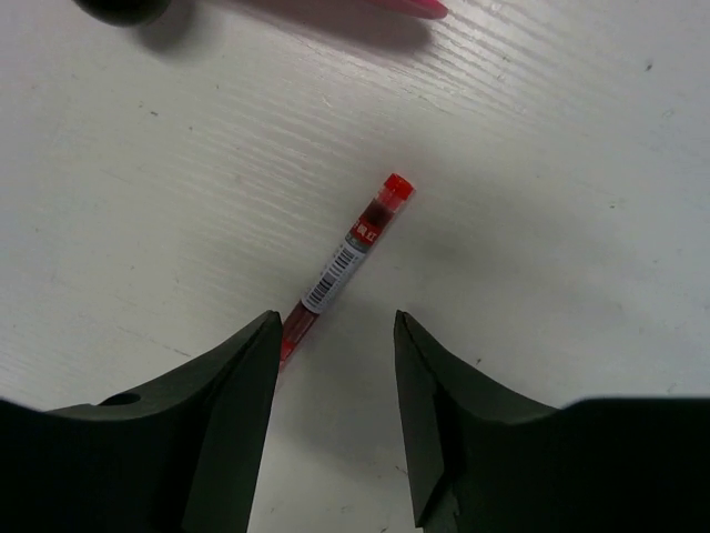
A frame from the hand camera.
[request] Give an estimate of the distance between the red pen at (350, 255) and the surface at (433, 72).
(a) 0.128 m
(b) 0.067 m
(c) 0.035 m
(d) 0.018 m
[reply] (b)
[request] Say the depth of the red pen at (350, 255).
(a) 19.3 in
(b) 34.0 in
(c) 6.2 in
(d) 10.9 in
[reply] (c)
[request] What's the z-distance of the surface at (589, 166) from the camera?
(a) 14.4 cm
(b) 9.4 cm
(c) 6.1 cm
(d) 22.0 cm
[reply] (a)
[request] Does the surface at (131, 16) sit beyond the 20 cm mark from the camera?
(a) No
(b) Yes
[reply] (a)
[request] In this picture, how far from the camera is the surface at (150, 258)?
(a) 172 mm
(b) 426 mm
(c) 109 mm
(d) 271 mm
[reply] (a)
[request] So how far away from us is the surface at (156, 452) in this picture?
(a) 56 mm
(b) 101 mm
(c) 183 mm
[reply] (a)
